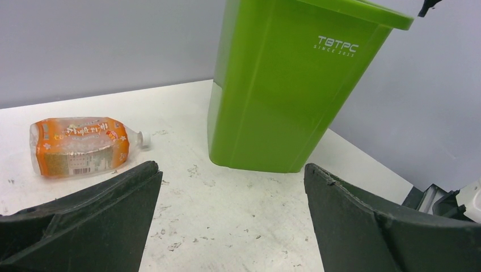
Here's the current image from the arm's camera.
**Question:** whats the distance gripper tips -> the crushed orange-labelled bottle
A: 111 mm
B: 386 mm
C: 60 mm
D: 207 mm
**Answer:** B

**Question:** whats the distance gripper tips -> the bin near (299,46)
A: 649 mm
B: 1371 mm
C: 307 mm
D: 145 mm
**Answer:** C

**Question:** whats the distance gripper tips -> the white cap near (144,135)
A: 422 mm
B: 220 mm
**Answer:** A

